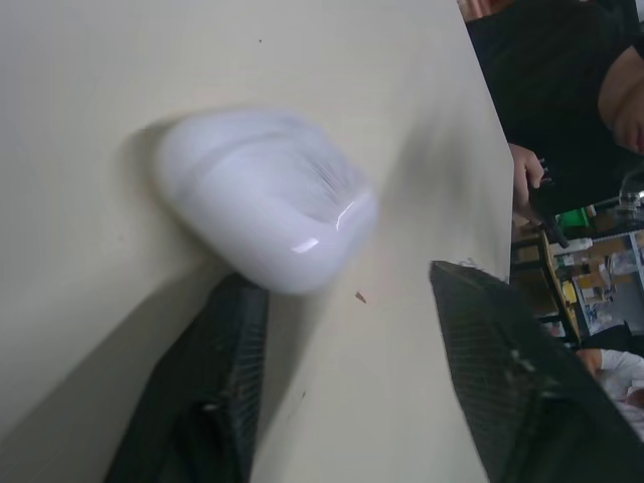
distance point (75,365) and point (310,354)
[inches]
approximately 2.4 in
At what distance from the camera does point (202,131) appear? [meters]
approximately 0.082 m
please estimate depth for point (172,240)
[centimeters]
approximately 8.4 cm
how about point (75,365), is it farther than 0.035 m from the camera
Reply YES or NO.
YES
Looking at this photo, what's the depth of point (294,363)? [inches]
approximately 4.3 in
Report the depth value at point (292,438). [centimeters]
approximately 10.1 cm
